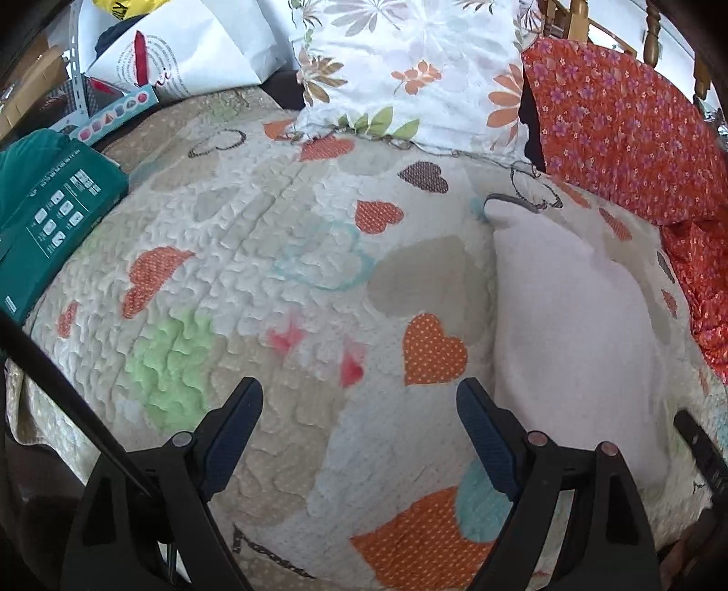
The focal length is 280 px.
Depth to the spot at x=246, y=496, please.
[A] 0.14 meters [B] 0.08 meters
Answer:
A
Find the depth of the spot at x=452, y=339.
[A] 0.12 meters [B] 0.22 meters
Answer:
B
Check whether the spot at x=406, y=357 lies at a greater depth than the spot at x=424, y=254.
[A] Yes [B] No
Answer:
B
need distance the spot at x=406, y=357 to the spot at x=452, y=339
[A] 0.02 meters [B] 0.01 meters [C] 0.04 meters [D] 0.08 meters
Answer:
C
What's the distance from my viewpoint to the spot at x=474, y=501?
[A] 0.14 meters [B] 0.08 meters [C] 0.25 meters
Answer:
A
How far do you reckon the spot at x=474, y=501 is from the spot at x=503, y=208?
[A] 0.29 meters [B] 0.56 meters [C] 0.15 meters
Answer:
A
So how far away from us is the spot at x=415, y=472 in this picture?
[A] 0.53 meters [B] 0.16 meters [C] 0.29 meters
Answer:
B
